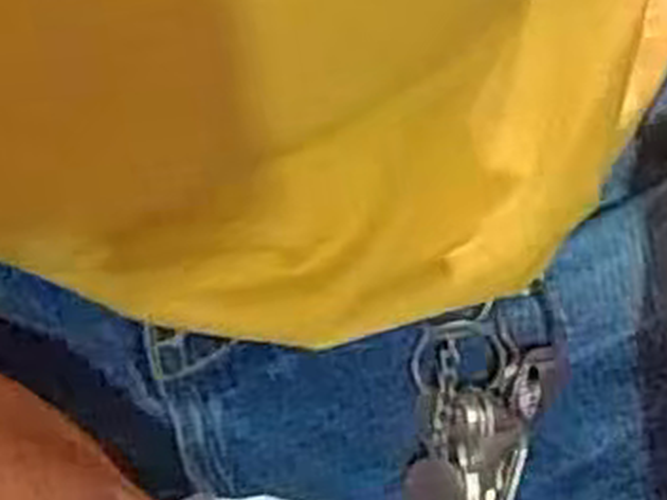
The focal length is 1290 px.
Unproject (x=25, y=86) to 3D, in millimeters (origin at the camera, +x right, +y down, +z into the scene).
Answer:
(-63, -34, 273)

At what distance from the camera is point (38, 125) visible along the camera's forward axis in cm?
28.2

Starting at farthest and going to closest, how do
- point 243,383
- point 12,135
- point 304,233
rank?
point 243,383, point 304,233, point 12,135

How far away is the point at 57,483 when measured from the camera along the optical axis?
0.265 metres

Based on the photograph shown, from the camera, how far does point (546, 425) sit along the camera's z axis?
15.18 inches

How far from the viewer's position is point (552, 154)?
359 millimetres

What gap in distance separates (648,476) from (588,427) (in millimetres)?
24

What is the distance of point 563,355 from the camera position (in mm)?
383

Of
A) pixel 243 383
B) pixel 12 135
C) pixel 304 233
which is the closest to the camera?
pixel 12 135

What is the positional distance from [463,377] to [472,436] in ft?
0.060

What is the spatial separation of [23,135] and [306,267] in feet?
0.290

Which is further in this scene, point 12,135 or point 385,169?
point 385,169

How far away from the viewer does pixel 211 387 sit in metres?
0.374

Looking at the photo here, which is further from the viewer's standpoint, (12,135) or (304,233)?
(304,233)

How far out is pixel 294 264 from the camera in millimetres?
341

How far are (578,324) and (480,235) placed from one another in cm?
5.1

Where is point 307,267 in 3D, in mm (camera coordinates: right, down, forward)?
(-7, 5, 343)

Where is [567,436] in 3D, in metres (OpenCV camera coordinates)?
(0.071, 0.057, 0.385)

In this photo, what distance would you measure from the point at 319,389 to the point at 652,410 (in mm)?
101

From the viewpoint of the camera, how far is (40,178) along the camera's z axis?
0.964 ft

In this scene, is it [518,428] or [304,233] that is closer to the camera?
[304,233]

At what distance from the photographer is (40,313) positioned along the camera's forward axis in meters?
0.351

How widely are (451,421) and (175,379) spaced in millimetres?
81
